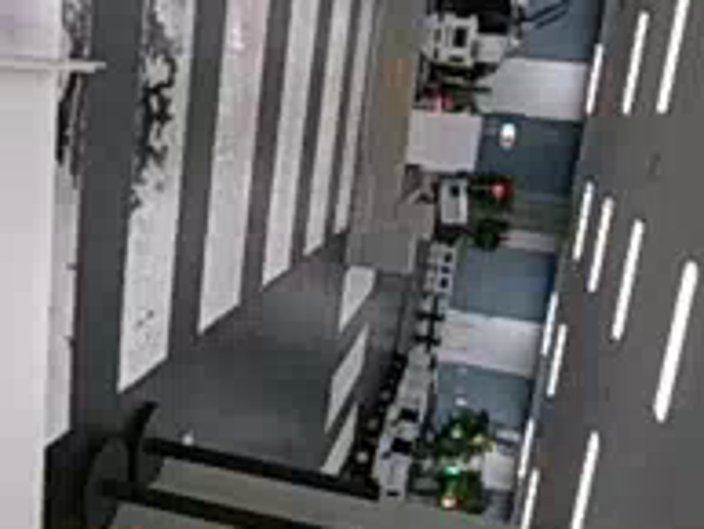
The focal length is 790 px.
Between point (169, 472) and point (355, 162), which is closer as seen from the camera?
point (169, 472)

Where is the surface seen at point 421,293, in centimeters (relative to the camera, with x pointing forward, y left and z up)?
(1353.0, -113.0, -49.3)

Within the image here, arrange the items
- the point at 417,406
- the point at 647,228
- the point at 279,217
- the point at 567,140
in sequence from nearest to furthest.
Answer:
the point at 279,217 → the point at 647,228 → the point at 417,406 → the point at 567,140

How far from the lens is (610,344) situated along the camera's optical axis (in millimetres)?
8794

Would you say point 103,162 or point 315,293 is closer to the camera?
point 103,162

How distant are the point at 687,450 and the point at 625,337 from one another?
2.75m

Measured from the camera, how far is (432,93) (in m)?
9.36

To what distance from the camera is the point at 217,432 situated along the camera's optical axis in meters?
3.85

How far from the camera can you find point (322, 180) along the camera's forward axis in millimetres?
5324

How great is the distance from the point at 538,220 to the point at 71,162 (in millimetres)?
11524

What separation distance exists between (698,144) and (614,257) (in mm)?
3002

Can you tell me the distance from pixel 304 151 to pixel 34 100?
411.2 cm

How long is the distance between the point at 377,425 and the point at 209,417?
6.26 m

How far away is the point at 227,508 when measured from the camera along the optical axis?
2.46 metres

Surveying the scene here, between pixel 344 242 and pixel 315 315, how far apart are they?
99.0 cm

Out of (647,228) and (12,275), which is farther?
(647,228)

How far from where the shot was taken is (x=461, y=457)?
1057.3 cm

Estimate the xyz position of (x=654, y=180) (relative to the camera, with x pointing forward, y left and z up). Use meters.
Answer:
(8.059, -2.947, 0.826)

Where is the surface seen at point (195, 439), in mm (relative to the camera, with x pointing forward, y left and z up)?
(3517, 710, -789)

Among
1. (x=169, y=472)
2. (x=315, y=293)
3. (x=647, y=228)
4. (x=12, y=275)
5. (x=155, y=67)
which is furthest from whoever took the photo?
(x=647, y=228)

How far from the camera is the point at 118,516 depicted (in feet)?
8.75

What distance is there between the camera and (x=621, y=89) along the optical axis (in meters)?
10.80

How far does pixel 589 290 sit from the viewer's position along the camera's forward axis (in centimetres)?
1086.4
